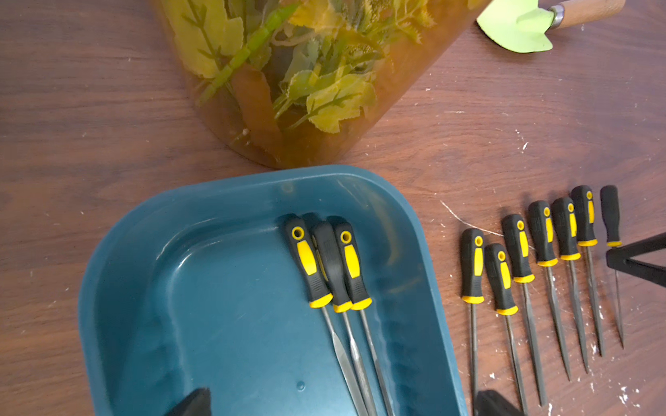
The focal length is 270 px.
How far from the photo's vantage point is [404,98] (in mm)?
259

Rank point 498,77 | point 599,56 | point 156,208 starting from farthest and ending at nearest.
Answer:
point 599,56 > point 498,77 > point 156,208

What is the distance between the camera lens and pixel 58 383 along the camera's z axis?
14.7cm

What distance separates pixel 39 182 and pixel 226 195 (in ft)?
0.41

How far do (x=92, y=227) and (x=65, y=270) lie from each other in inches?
1.05

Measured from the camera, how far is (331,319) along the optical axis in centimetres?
19.4

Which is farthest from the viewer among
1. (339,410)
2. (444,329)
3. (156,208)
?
(339,410)

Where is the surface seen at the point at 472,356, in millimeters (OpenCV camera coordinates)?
(125, 125, 228)

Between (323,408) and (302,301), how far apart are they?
0.238 ft

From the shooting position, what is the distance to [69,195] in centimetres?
17.0

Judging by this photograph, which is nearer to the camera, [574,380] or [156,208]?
[156,208]

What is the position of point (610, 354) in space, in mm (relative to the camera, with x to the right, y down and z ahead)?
(314, 154, 281)

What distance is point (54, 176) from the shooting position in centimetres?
17.0

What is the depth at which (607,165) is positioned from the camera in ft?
1.12

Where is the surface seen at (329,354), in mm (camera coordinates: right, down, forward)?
(-3, 101, 190)

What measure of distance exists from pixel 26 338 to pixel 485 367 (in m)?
0.33

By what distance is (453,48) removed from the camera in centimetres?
29.2

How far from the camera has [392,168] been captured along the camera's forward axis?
0.24 meters

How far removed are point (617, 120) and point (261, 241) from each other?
481mm

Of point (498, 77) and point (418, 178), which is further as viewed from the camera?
point (498, 77)

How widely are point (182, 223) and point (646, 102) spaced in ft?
1.99

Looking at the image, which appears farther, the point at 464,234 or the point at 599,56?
the point at 599,56

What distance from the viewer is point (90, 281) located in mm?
106
